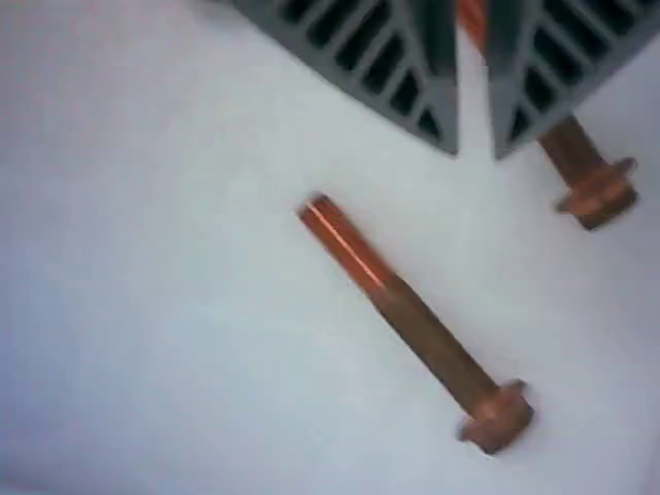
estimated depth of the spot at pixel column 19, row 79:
23.4 cm
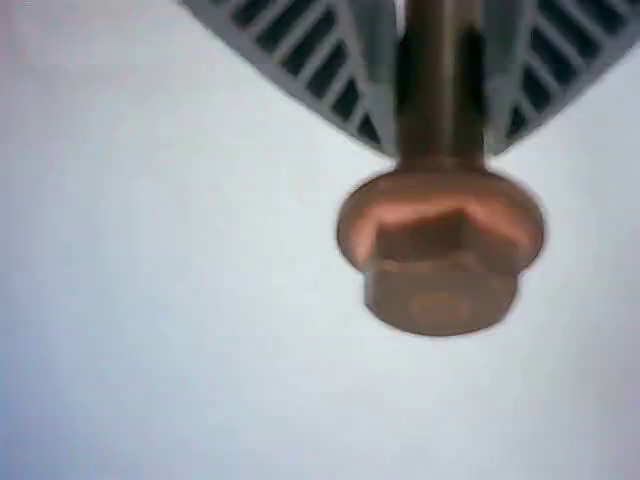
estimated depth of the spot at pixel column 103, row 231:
19.0 cm
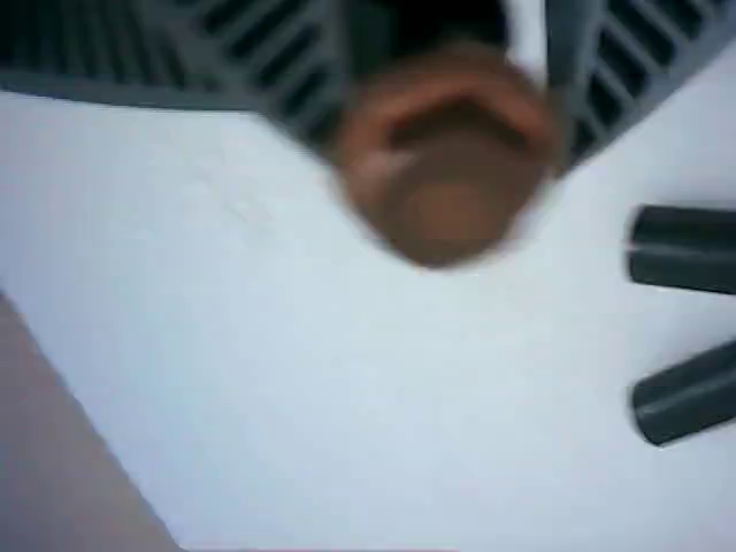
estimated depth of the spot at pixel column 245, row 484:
20.7 cm
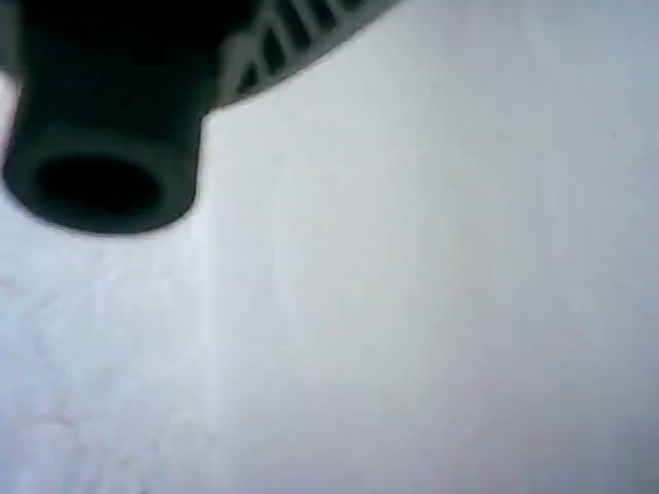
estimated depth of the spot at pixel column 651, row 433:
25.4 cm
